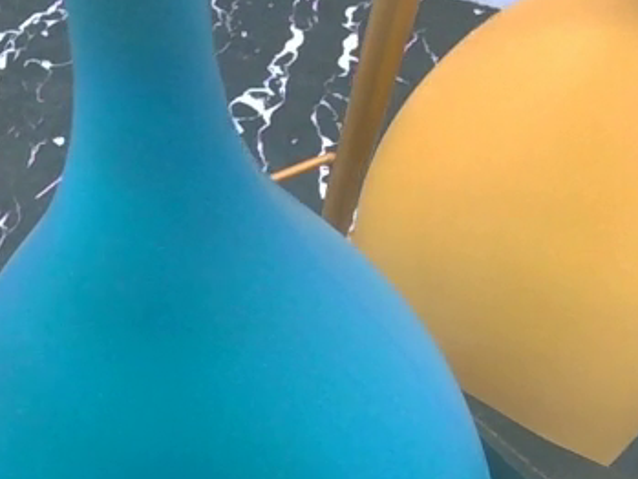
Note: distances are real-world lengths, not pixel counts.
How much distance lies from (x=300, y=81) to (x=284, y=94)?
14 mm

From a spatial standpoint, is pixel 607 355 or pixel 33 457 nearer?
pixel 33 457

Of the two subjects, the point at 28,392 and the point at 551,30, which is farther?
the point at 551,30

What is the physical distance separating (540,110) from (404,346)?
0.05 m

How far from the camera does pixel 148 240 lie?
7.3 centimetres

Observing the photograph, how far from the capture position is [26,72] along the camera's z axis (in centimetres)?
45.9

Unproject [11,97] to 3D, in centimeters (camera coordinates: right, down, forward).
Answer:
(-17.8, -8.2, 44.7)

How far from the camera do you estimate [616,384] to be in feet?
0.46

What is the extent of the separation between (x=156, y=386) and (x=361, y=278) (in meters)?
0.03

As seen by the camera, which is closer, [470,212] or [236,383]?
[236,383]

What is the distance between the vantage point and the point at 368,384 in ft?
0.27

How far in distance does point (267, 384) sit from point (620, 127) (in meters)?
0.07

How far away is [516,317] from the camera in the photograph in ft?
0.45

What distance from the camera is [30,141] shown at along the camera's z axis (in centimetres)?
43.3

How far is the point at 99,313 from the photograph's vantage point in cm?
7.4

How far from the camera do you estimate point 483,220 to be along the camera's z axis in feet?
0.44

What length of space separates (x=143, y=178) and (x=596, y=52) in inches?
3.12

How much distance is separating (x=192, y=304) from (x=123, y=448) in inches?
0.61

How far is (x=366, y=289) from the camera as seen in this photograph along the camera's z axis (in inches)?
3.54

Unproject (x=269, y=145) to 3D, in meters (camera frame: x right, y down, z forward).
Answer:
(-0.029, -0.052, 0.450)

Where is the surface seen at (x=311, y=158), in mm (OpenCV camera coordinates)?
(-6, -45, 450)
